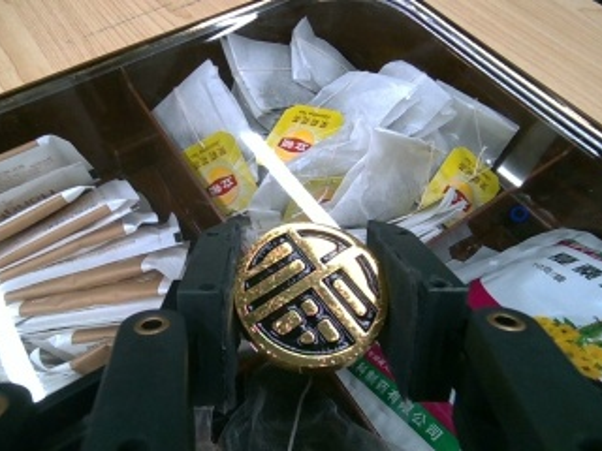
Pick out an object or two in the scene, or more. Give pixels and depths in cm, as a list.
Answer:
- round gold knob (311, 295): 8.6 cm

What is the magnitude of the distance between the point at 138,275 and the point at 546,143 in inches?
6.19

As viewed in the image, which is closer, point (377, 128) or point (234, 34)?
point (377, 128)

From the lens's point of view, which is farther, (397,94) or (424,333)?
(397,94)

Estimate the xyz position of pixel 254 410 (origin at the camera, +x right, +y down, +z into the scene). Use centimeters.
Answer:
(-1.2, 4.7, 10.4)

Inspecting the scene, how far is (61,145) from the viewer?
14.5cm

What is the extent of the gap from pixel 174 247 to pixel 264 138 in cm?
5.8

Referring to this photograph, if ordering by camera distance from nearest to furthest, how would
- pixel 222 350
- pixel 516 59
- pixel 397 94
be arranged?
1. pixel 222 350
2. pixel 397 94
3. pixel 516 59

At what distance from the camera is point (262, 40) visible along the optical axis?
0.184m

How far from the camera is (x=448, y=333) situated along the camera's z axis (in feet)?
0.244

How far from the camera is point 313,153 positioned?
0.456ft

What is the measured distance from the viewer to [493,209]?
6.21 inches

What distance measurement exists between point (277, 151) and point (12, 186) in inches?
3.95

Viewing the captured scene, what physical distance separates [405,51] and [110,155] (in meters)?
0.143

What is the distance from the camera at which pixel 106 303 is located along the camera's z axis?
118mm

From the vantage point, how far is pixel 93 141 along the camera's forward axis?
16.8 cm

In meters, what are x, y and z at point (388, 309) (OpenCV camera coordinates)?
(0.018, 0.017, 0.087)

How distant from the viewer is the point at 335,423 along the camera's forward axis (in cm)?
10.2
